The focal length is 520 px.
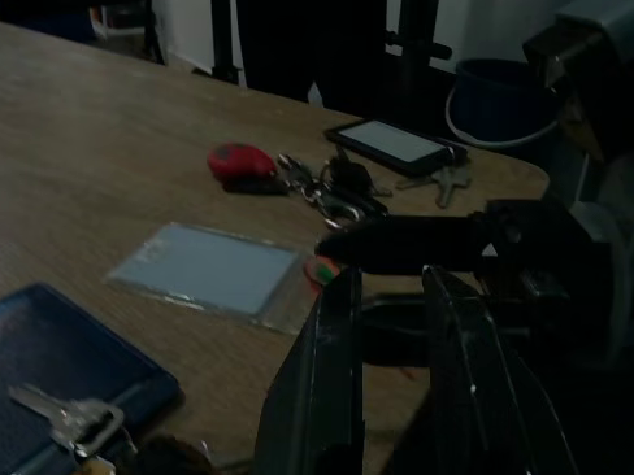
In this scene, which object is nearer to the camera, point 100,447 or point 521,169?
point 100,447

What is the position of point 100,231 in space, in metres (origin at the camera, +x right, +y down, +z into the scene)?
(-0.136, -0.004, 0.342)

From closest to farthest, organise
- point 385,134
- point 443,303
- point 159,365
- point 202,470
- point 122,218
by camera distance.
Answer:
point 443,303
point 202,470
point 159,365
point 122,218
point 385,134

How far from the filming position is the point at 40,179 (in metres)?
0.40

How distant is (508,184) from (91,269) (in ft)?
1.01

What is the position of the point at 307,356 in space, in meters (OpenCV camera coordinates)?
(-0.001, 0.018, 0.080)

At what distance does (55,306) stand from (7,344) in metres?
0.03

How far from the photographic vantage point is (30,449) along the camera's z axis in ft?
0.66

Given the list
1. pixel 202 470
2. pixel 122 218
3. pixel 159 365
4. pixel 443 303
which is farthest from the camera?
pixel 122 218

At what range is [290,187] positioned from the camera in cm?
39.7

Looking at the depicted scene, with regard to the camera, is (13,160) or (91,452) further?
(13,160)

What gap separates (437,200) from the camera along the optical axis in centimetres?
38.5

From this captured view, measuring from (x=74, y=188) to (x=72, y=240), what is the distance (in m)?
0.07

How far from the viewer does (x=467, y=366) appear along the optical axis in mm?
77

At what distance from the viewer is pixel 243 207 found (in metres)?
0.37

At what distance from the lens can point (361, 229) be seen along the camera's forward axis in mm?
229

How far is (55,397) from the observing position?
0.719 feet

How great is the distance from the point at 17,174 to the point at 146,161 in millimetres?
92

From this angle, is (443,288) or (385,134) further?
(385,134)

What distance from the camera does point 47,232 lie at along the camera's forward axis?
339 mm

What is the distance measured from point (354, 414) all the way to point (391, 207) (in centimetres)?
31.5

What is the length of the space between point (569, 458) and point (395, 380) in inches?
6.62

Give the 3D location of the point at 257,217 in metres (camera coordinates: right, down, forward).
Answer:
(-0.039, -0.014, 0.363)
